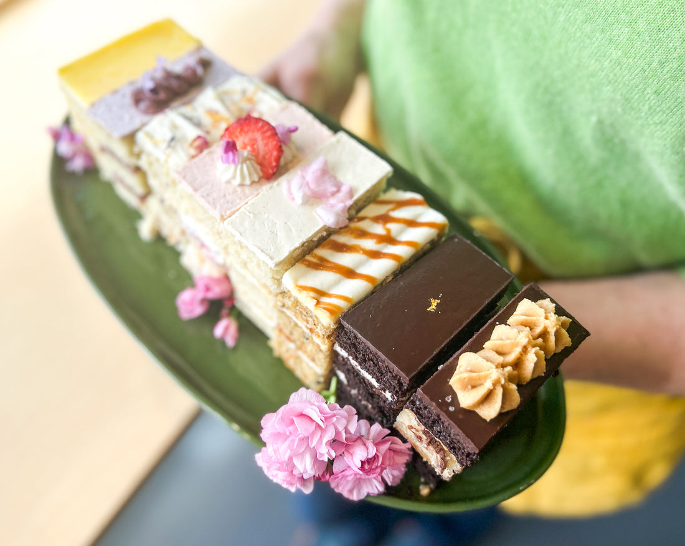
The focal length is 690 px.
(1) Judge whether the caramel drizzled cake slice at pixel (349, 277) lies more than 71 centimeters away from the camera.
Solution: No.
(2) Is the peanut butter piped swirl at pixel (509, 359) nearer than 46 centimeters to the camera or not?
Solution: Yes.
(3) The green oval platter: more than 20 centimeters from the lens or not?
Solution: Yes.
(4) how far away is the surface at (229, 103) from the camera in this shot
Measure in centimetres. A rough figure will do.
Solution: About 38 centimeters from the camera.
